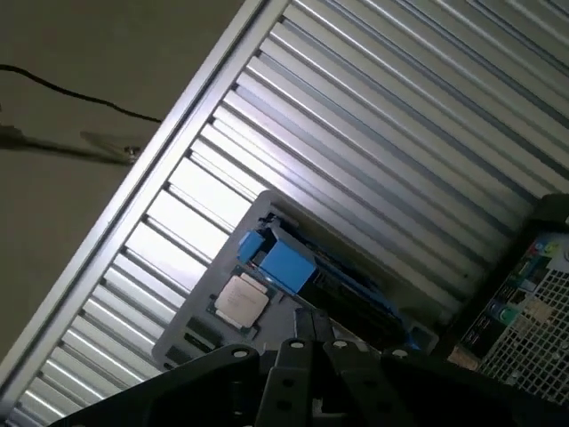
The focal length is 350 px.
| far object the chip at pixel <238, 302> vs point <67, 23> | Point <67, 23> |
